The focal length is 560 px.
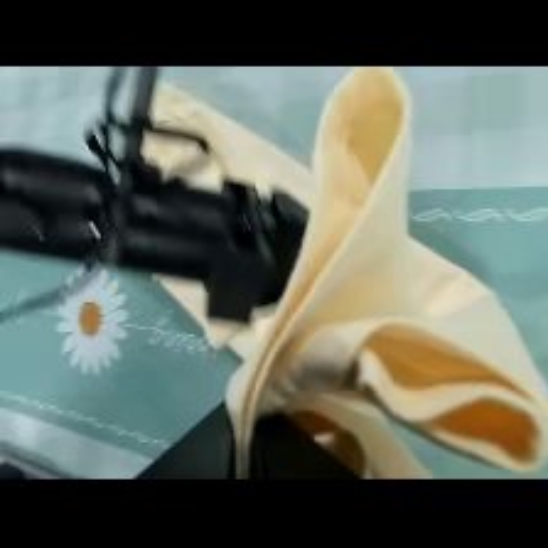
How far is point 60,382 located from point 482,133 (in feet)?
1.478

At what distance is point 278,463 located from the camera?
0.459 feet

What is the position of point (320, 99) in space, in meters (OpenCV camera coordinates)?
(0.038, -0.144, 0.476)

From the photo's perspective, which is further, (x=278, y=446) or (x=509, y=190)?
(x=509, y=190)

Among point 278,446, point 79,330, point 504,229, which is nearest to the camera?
point 278,446

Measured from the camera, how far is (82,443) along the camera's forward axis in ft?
1.780

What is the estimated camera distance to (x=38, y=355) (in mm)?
589

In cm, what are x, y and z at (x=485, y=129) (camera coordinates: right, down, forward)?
(14.6, -10.0, 40.9)

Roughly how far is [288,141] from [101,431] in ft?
1.059

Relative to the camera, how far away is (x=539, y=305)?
383 mm

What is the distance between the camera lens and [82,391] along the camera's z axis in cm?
54.7

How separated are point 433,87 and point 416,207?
3.45 inches

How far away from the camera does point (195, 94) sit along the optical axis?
1.788 ft

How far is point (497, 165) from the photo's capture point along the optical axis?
403 mm

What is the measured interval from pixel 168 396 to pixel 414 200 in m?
0.264

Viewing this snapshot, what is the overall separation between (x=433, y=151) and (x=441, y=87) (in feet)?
0.150

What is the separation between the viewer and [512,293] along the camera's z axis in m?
0.392

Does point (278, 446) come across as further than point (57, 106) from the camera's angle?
No

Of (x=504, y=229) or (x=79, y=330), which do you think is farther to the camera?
(x=79, y=330)

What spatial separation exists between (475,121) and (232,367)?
258mm

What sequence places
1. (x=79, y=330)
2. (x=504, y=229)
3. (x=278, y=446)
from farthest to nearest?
(x=79, y=330) → (x=504, y=229) → (x=278, y=446)

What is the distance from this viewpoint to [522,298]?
38.9 cm

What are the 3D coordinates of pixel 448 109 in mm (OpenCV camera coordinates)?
(125, -118, 422)
